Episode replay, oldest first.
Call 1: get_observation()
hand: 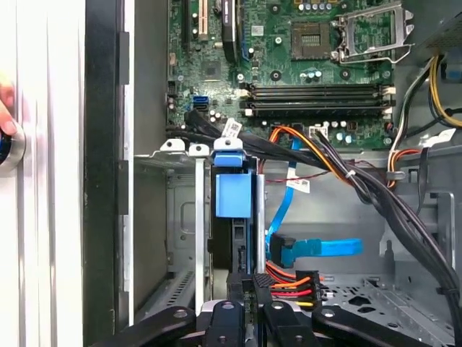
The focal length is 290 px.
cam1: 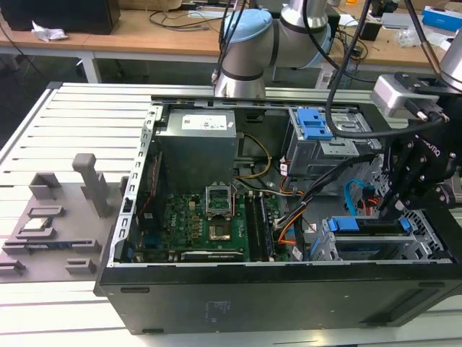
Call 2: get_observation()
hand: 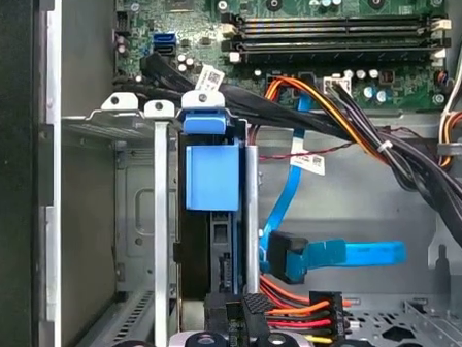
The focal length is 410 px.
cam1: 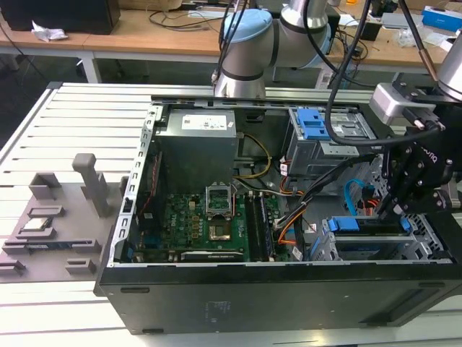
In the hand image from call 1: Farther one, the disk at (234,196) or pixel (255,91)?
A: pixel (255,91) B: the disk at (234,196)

A

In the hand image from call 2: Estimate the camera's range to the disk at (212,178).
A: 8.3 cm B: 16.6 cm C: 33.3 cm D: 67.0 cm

B

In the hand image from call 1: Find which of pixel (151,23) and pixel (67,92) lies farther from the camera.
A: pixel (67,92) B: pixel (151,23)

A

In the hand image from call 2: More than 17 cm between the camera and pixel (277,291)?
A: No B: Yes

B

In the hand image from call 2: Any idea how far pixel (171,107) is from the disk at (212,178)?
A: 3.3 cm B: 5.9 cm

A

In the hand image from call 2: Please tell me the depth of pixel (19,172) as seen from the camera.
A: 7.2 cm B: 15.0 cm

B

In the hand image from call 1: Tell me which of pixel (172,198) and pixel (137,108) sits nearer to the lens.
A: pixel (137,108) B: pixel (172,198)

A

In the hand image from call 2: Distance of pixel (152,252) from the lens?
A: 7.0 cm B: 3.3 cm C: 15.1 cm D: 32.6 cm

D

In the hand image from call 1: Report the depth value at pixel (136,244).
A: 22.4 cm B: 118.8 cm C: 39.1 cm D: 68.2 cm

A

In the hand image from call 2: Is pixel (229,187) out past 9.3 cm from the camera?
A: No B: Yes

B

